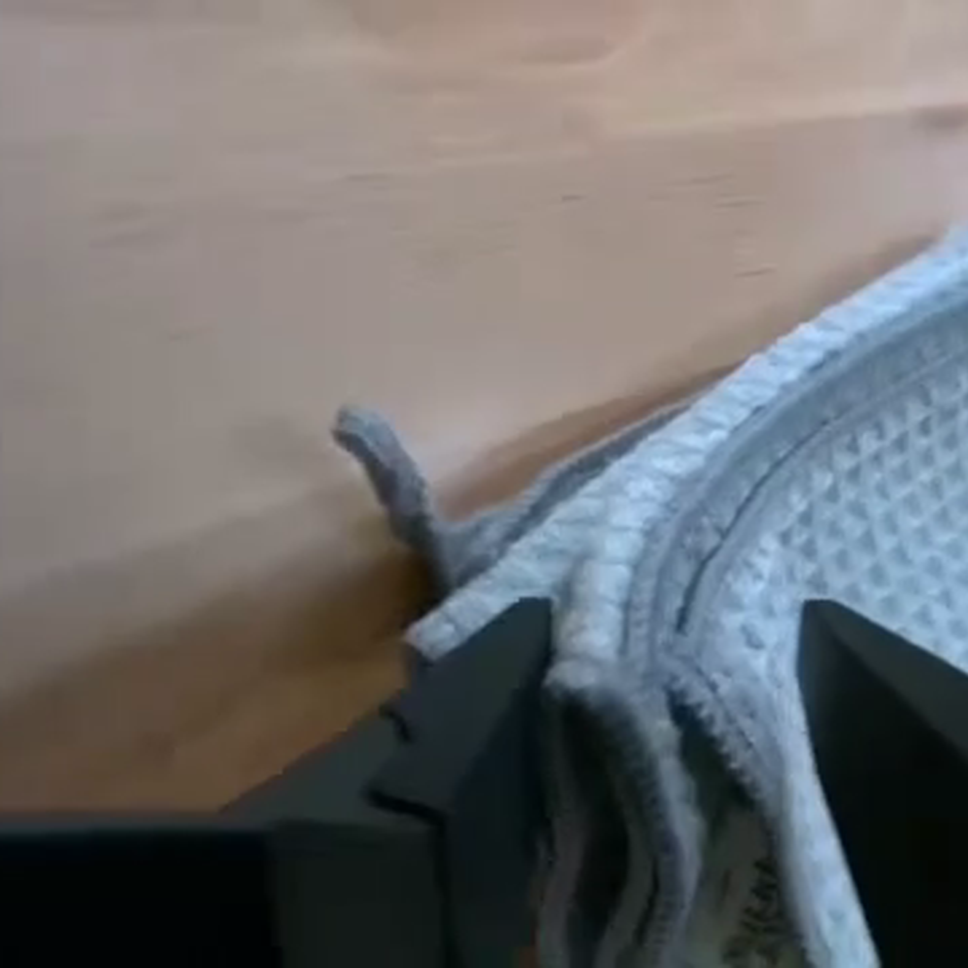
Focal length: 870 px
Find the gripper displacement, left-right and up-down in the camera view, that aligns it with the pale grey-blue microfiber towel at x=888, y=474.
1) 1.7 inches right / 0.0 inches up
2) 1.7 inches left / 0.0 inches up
1)
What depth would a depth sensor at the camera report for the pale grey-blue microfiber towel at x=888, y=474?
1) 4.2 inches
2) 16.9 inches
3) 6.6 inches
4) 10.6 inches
3)
